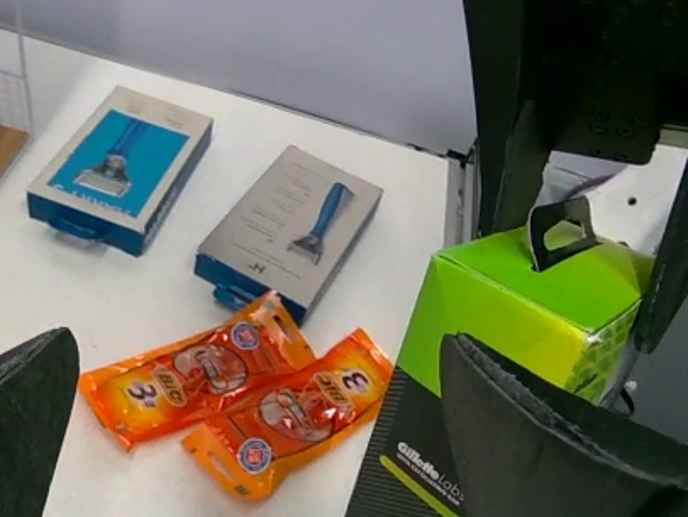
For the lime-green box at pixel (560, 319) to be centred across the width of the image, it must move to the left.
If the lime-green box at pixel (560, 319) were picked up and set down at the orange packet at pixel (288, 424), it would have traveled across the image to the left.
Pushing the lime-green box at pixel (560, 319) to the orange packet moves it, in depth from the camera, farther
